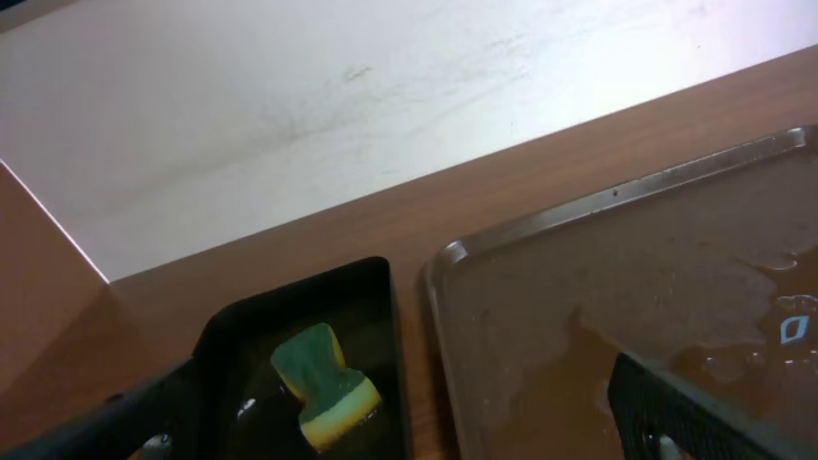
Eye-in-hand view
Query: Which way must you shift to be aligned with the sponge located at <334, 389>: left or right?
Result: left
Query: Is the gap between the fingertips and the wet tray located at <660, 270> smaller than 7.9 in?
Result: no
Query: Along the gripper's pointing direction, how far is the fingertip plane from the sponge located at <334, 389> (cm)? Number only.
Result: 14.0
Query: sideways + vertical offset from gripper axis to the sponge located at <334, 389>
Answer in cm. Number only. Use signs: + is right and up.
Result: [-5.3, -15.4]
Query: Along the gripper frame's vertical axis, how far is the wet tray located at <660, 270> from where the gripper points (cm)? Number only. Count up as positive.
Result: -9.5
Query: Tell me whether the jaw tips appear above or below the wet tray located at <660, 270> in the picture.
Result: below
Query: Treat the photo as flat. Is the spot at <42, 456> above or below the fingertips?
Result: below
